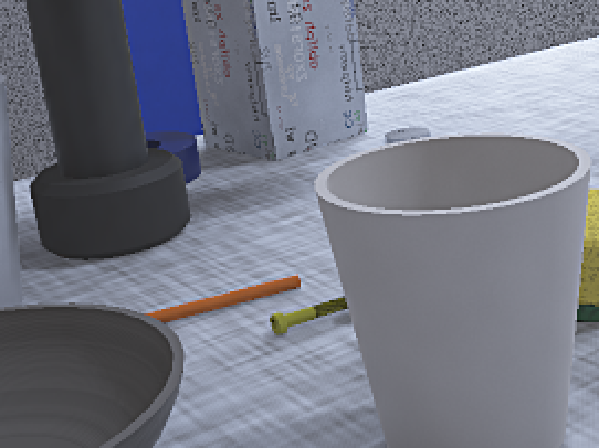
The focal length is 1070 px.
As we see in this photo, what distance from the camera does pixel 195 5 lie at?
2.068 ft

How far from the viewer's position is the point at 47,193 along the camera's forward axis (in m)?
0.485

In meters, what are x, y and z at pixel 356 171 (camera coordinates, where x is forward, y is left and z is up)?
(0.300, -0.016, 0.015)

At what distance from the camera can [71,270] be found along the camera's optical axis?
1.579 ft

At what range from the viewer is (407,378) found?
0.889ft

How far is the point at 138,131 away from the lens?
49.6 centimetres

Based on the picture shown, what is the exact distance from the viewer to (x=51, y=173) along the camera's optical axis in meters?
0.507

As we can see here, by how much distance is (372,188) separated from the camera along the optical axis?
0.304 metres

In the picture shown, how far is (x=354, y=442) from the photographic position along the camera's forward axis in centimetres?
30.7

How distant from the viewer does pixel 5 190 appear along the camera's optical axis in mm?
429
